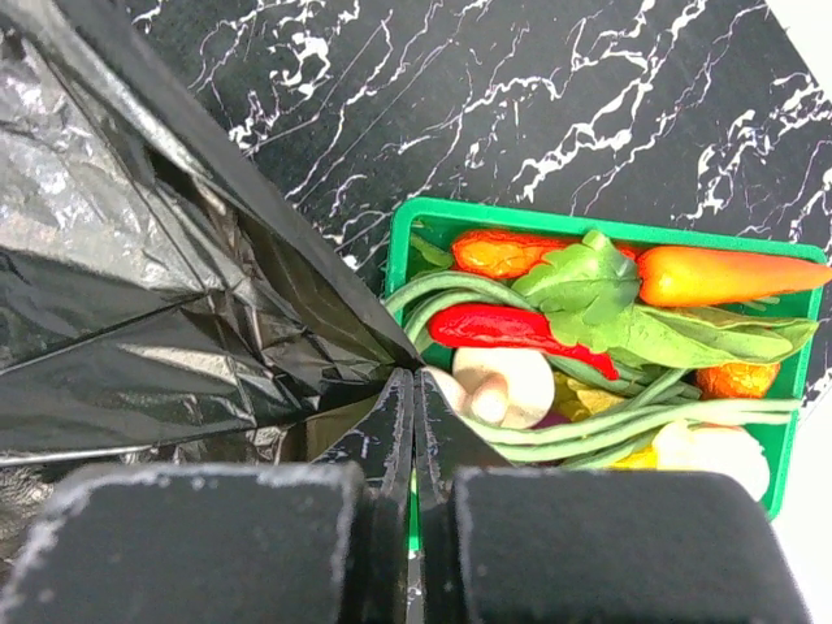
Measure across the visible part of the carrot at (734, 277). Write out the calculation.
Physical size ≈ 3.9 cm
Opposite edges: (734, 251), (734, 302)
Size in pixels = 302 - 251 = 51 px
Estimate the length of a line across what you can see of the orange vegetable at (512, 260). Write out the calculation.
Physical size ≈ 3.2 cm
Opposite edges: (511, 276), (516, 233)
Size in pixels = sqrt((516 - 511)^2 + (276 - 233)^2) = 43 px
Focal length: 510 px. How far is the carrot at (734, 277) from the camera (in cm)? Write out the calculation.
Depth = focal length * physical size / size in pixels = 510 * 3.9 / 51 = 39.0 cm
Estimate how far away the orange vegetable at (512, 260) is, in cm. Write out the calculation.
Depth = focal length * physical size / size in pixels = 510 * 3.2 / 43 = 38.0 cm
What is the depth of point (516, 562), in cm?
3.1
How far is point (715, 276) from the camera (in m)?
0.373
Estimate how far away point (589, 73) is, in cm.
41.0
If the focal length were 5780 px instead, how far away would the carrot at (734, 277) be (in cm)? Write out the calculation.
Depth = focal length * physical size / size in pixels = 5780 * 3.9 / 51 = 442.0 cm
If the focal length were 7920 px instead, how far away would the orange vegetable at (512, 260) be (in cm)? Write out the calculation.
Depth = focal length * physical size / size in pixels = 7920 * 3.2 / 43 = 589.4 cm
